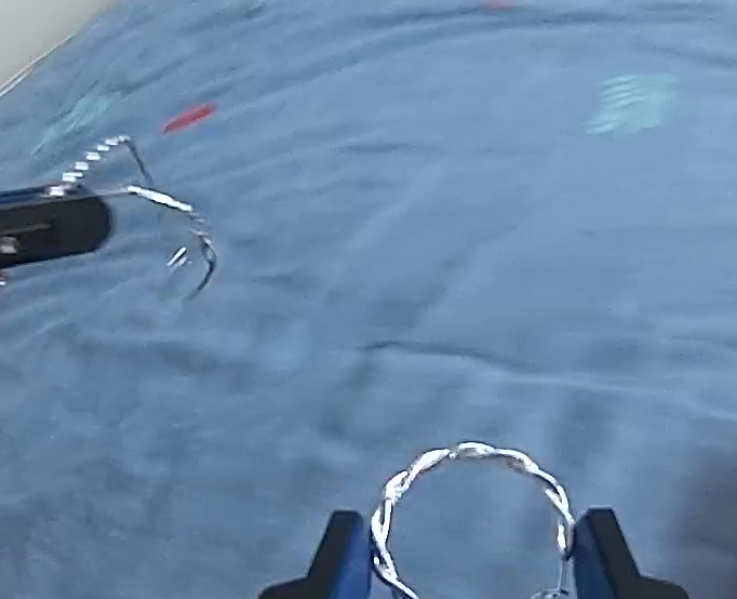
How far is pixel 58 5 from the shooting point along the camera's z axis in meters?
1.285

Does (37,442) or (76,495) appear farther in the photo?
(37,442)

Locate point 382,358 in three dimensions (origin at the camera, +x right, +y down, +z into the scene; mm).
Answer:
(6, 27, 301)

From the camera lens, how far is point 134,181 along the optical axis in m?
0.485

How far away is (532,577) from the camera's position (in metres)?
0.211

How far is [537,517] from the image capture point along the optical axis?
0.226 m

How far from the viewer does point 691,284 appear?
0.961 ft

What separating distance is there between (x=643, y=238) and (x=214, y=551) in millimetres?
257

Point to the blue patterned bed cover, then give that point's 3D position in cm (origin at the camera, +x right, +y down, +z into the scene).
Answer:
(591, 233), at (11.5, -3.6, 33.2)

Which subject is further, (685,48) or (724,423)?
(685,48)

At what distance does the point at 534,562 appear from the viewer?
214 millimetres

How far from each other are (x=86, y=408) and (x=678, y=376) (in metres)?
0.293

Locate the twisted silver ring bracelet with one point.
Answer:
[478, 546]

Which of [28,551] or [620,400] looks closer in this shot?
[620,400]

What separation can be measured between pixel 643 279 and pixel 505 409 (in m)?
0.101

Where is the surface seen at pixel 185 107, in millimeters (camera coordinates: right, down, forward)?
(-167, -171, 562)

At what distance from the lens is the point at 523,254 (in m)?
0.330

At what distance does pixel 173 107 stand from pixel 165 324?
0.951ft

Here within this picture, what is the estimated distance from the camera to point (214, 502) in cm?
27.2
